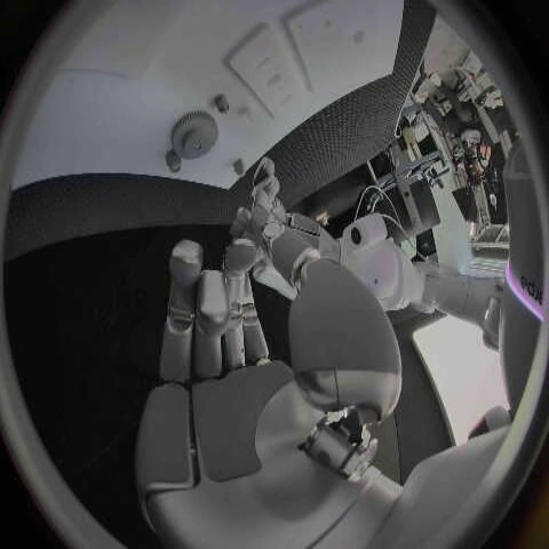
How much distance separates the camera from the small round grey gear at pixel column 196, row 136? 145 millimeters
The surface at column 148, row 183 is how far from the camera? 181 millimeters
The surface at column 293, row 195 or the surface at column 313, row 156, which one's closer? the surface at column 313, row 156
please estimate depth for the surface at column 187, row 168 204 millimeters
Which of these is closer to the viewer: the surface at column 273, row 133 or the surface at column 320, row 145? the surface at column 273, row 133
